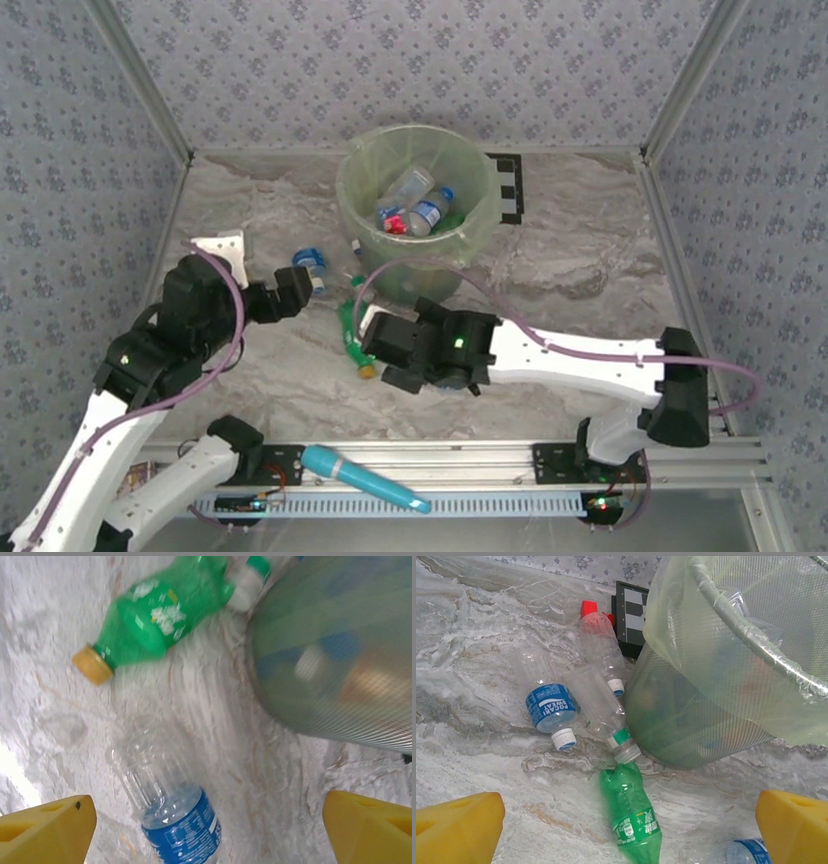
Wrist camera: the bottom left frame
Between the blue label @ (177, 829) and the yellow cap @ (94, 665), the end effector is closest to the blue label.
